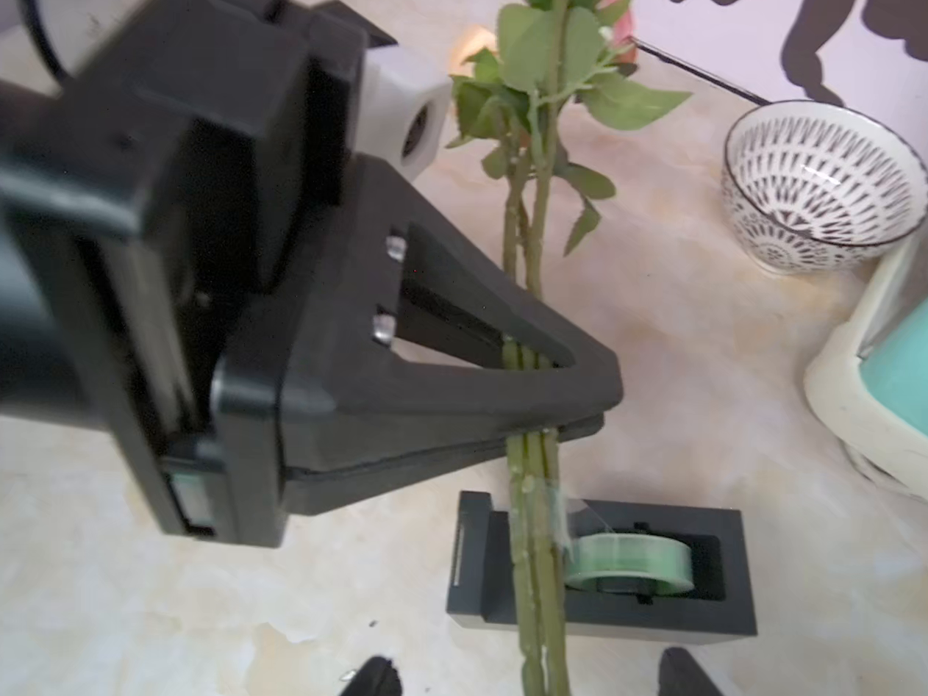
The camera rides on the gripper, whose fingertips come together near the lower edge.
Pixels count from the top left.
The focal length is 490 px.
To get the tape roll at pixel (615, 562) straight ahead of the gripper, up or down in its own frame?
It's down.
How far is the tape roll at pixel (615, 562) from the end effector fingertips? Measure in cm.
8.6cm in a straight line.
